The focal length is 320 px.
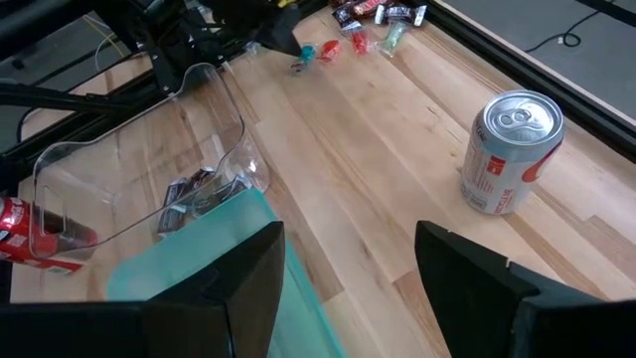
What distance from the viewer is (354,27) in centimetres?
52.8

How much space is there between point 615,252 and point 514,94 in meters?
0.181

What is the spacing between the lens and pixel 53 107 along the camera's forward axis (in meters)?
0.503

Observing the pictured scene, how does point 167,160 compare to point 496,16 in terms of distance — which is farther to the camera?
point 496,16

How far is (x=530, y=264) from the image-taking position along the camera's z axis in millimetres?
308

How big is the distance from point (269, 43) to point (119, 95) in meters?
0.332

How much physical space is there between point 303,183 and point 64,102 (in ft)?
1.362

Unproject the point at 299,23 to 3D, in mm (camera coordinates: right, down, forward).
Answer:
(-46, -282, 584)

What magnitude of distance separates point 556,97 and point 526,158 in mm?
191

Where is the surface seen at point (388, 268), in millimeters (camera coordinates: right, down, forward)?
(66, 94, 337)

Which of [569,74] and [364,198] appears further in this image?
[569,74]

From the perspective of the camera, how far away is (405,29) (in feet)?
1.655

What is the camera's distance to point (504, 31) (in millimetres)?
1605

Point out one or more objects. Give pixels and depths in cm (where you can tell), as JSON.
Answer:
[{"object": "clear basket", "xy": [130, 169]}, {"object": "can", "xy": [507, 149], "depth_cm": 24.4}]

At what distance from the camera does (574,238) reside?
30.9cm

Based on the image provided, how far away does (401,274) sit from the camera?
0.331 m

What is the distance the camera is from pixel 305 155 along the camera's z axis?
17.16 inches

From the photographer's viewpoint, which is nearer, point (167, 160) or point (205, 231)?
point (205, 231)
